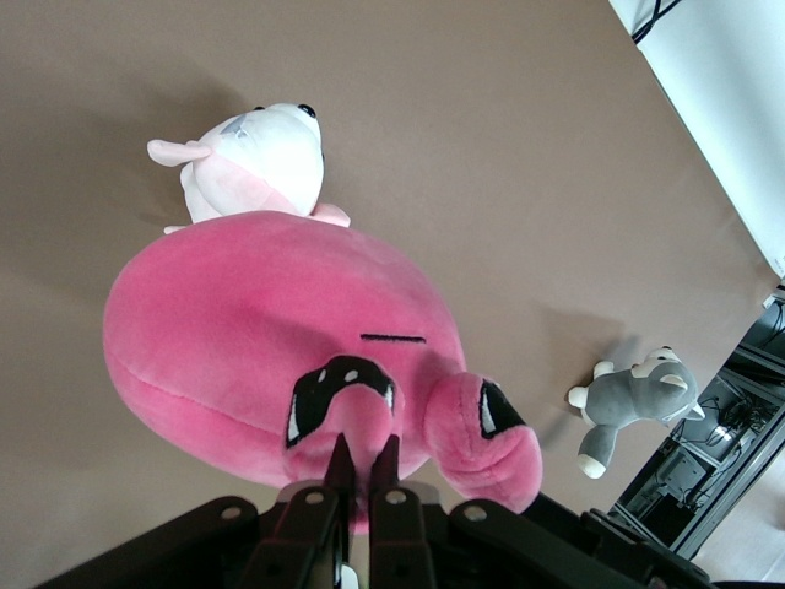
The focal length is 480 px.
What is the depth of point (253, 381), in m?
0.192
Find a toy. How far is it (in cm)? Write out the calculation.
Position in the image: (245, 333)
Opposite edges: (120, 272), (541, 466)
Size in pixels = √((541 - 120)² + (466 - 272)²) = 464 px
Real size ≈ 19.7 cm
Depth = focal length × real size / size in pixels = 480 × 19.7 / 464 = 20.4 cm
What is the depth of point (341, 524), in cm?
12.2
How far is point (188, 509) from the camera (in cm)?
63.8
